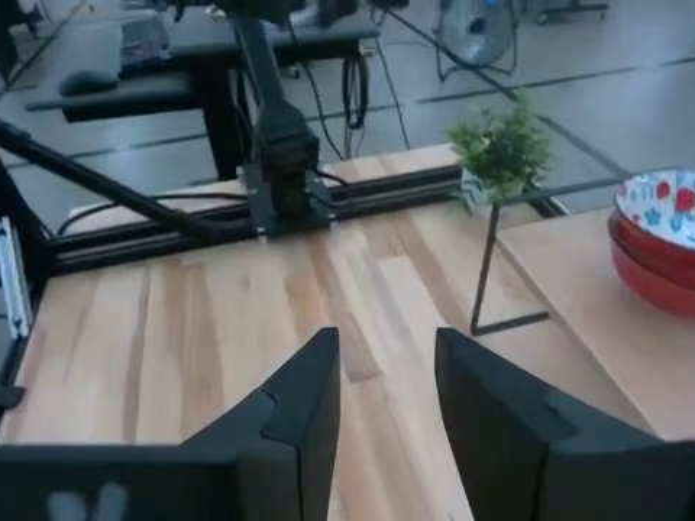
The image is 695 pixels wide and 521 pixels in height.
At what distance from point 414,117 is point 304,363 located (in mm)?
2916

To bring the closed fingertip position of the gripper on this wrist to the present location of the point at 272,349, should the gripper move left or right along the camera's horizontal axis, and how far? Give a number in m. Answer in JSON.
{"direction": "left", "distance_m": 0.096}

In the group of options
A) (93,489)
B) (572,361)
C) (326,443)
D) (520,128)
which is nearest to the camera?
(93,489)

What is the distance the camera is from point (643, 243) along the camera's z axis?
12.53 inches

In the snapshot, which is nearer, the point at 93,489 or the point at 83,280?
the point at 93,489

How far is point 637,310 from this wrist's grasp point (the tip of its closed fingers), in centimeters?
33.8

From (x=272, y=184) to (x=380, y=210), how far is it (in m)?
0.17

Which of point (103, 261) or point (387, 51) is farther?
point (387, 51)

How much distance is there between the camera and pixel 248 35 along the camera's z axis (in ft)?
2.05

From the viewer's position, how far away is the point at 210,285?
0.63 meters

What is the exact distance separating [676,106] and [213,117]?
2.89 m

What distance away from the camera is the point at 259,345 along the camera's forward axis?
0.55 m

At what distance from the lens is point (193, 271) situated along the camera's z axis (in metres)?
0.65

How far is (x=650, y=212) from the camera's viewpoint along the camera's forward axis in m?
0.36

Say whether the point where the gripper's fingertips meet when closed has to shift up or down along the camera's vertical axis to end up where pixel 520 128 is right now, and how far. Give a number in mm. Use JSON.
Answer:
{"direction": "up", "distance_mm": 200}

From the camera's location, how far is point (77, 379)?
0.52 meters

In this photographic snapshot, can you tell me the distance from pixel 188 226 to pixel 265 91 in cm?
21.9

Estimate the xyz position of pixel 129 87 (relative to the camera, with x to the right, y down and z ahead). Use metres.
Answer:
(-0.501, -0.397, 1.068)

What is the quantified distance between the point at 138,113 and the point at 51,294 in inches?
23.42

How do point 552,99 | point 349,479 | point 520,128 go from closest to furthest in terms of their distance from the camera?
point 349,479, point 520,128, point 552,99

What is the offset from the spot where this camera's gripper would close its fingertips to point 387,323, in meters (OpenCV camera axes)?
(0.038, 0.056, 0.455)

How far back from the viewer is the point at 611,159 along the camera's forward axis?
7.811ft

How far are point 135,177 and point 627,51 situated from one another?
3524 mm

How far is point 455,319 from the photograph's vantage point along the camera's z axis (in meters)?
0.56

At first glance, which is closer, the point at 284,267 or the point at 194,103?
the point at 284,267

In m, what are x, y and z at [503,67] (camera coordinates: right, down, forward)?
(1.127, -1.401, 3.408)

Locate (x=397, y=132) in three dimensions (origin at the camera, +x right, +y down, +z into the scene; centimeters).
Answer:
(28.4, -73.2, 269.3)
